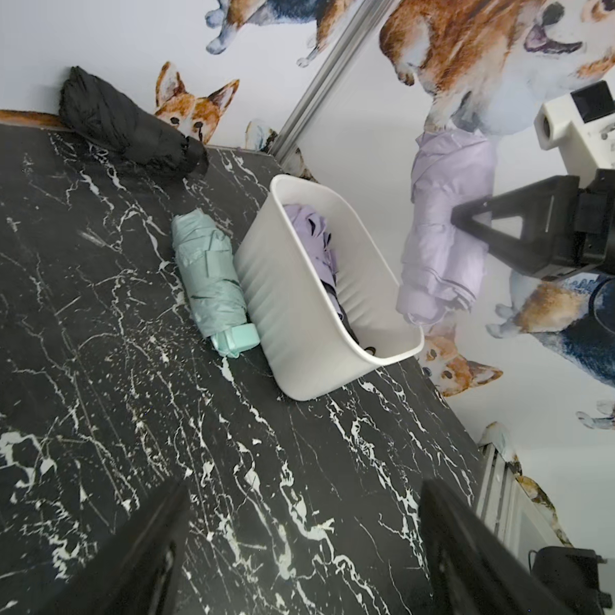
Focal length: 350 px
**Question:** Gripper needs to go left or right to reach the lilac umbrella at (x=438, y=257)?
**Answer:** right

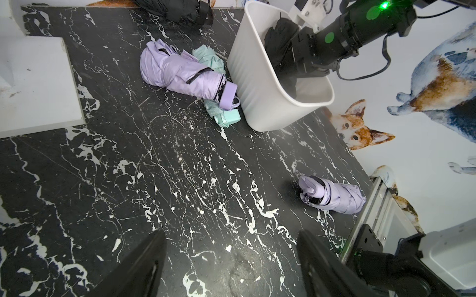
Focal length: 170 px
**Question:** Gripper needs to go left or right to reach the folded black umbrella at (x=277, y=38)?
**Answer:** right

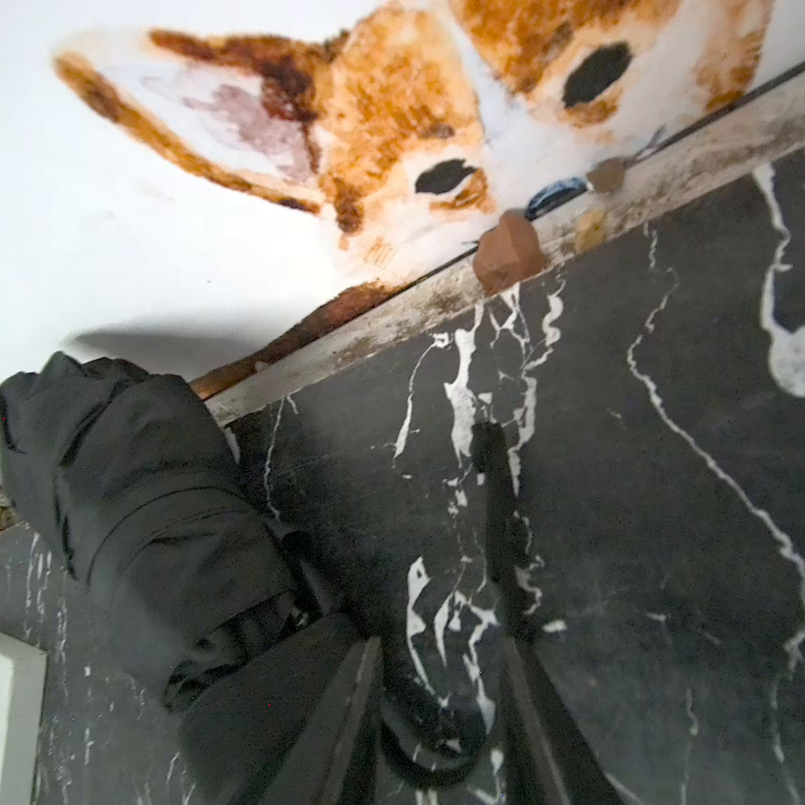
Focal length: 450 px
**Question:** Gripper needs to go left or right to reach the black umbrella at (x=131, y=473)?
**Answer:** left

